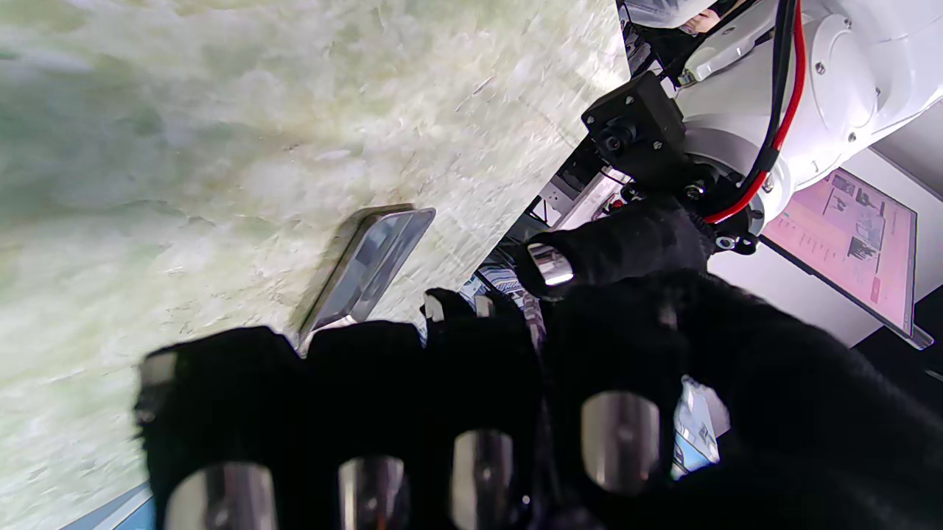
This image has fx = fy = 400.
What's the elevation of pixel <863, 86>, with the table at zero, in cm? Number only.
23.0
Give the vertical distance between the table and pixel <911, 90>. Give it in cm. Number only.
25.2
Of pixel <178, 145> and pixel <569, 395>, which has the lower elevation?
pixel <178, 145>
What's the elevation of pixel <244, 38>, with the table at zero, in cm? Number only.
0.0
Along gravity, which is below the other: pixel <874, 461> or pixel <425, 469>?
pixel <425, 469>
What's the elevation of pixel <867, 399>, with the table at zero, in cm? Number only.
24.2
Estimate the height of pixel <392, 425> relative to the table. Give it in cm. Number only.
18.1
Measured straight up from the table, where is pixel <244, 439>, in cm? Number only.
16.5
